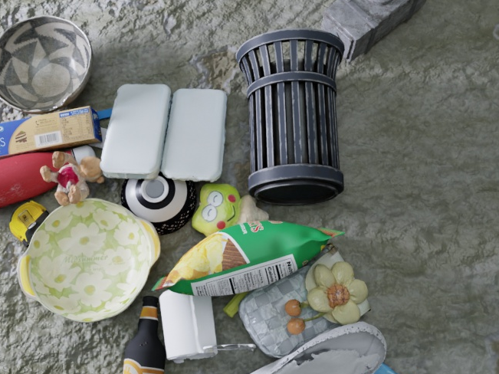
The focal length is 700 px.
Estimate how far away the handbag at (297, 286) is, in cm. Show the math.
Opposite edges: (241, 321), (345, 263)
Actual span parallel to the image plane ≈ 16.7 cm
Apparent span = sqrt((345 - 241)^2 + (321 - 263)^2) = 119 px
Depth = focal length * actual span / apparent span = 700 * 16.7 / 119 = 98.2 cm
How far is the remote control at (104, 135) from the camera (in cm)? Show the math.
Opposite edges: (87, 145), (163, 135)
Actual span parallel to the image plane ≈ 12.5 cm
Apparent span = sqrt((163 - 87)^2 + (145 - 135)^2) = 77 px
Depth = focal length * actual span / apparent span = 700 * 12.5 / 77 = 113.6 cm
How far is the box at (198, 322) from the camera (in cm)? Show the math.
Opposite edges: (164, 345), (255, 345)
Actual span parallel to the image plane ≈ 12.8 cm
Apparent span = 255 - 164 = 91 px
Depth = focal length * actual span / apparent span = 700 * 12.8 / 91 = 98.5 cm
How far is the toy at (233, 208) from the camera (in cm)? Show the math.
Opposite edges: (194, 229), (264, 211)
Actual span parallel to the image plane ≈ 11.1 cm
Apparent span = sqrt((264 - 194)^2 + (229 - 211)^2) = 72 px
Depth = focal length * actual span / apparent span = 700 * 11.1 / 72 = 107.9 cm
